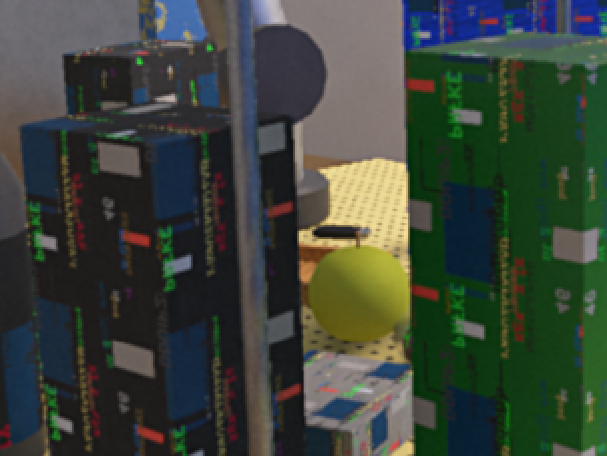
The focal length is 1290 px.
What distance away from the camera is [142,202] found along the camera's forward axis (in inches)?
16.40

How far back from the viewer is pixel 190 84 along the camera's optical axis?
90.6 centimetres

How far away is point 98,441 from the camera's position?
461mm

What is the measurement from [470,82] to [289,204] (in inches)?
3.08

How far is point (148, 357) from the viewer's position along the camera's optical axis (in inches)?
16.99

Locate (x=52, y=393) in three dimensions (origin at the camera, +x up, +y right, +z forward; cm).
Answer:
(-6.0, -9.1, 47.4)

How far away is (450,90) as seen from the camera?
43.6 centimetres

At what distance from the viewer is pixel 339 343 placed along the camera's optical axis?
0.784 meters

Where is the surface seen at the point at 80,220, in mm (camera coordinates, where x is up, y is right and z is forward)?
(3, -76, 441)

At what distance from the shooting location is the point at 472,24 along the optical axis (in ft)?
2.568

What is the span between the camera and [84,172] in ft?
1.422

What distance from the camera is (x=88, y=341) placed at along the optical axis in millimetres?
452

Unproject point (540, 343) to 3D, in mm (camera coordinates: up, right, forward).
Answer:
(-39, 79, 430)
